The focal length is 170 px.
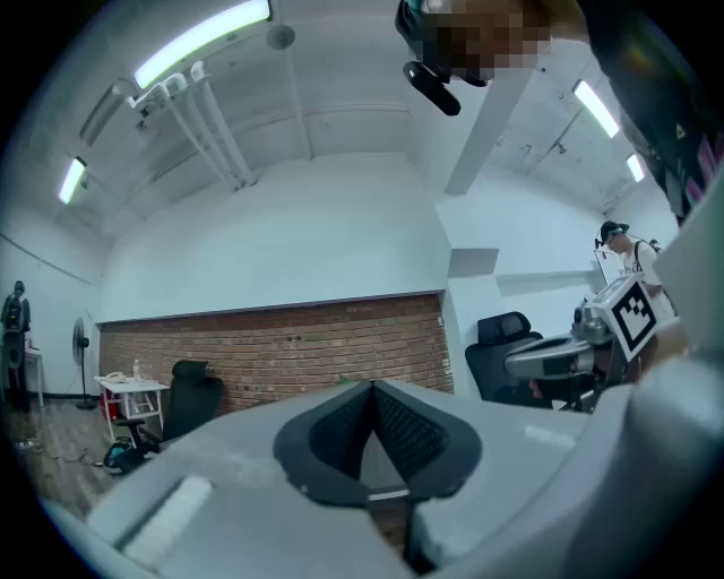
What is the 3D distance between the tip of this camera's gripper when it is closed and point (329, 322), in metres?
1.088

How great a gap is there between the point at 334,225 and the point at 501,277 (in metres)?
1.307

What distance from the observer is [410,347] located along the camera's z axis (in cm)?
110.2

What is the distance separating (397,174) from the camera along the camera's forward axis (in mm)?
1429

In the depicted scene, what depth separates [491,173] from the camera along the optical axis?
53.06 inches

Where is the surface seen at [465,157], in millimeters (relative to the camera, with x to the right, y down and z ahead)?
(646, -856, 824)

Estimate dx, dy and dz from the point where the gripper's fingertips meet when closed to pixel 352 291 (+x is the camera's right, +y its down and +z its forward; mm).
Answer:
(-81, -57, 972)

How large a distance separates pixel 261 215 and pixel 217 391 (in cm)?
143.8

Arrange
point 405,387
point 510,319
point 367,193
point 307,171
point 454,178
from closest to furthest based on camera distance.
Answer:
point 405,387, point 510,319, point 454,178, point 367,193, point 307,171

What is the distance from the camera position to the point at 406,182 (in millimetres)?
1392

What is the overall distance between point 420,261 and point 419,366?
2.361ft

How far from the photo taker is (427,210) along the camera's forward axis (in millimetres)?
1162

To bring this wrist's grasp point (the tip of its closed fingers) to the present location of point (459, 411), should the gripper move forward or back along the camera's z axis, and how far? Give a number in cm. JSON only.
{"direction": "back", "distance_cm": 5.0}

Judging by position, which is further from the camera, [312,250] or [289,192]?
[289,192]

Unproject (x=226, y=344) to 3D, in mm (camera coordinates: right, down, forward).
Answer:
(-1068, 411, 1090)

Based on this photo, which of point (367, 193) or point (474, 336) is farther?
point (367, 193)

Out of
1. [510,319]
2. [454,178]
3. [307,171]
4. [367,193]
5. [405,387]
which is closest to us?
[405,387]

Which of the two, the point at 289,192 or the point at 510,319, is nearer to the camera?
the point at 510,319

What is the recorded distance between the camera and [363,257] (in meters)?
1.151

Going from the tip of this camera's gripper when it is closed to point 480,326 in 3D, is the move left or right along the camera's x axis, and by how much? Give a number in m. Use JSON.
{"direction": "right", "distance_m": 0.671}

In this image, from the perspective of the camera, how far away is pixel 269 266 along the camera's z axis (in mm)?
1135

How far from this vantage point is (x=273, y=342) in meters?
1.110

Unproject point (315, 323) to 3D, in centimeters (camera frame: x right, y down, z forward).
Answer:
(-34.1, 22.6, 115.5)

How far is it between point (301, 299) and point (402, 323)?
697 millimetres

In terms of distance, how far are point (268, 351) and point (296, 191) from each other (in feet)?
4.480

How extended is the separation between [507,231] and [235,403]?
255.0 centimetres

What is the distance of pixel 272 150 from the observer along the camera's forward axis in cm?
138.5
